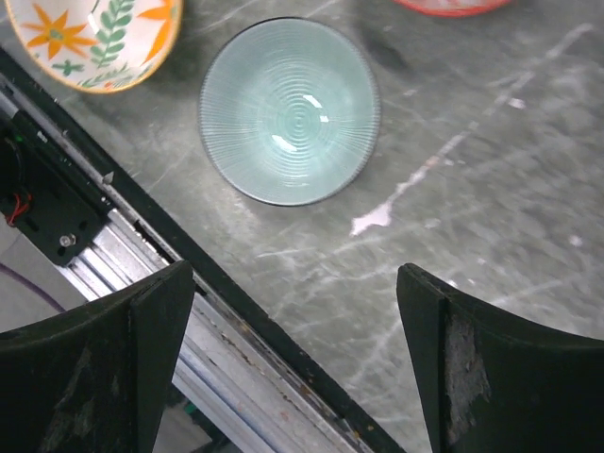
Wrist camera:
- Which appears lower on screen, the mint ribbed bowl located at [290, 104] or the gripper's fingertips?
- In the camera image, the gripper's fingertips appear lower than the mint ribbed bowl located at [290, 104].
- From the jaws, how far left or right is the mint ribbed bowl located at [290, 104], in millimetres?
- The lateral move that lines the hand up with the mint ribbed bowl located at [290, 104] is 11 mm to the left.
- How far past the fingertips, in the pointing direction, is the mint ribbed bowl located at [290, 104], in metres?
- The forward distance from the fingertips along the gripper's axis to the mint ribbed bowl located at [290, 104] is 0.158 m.
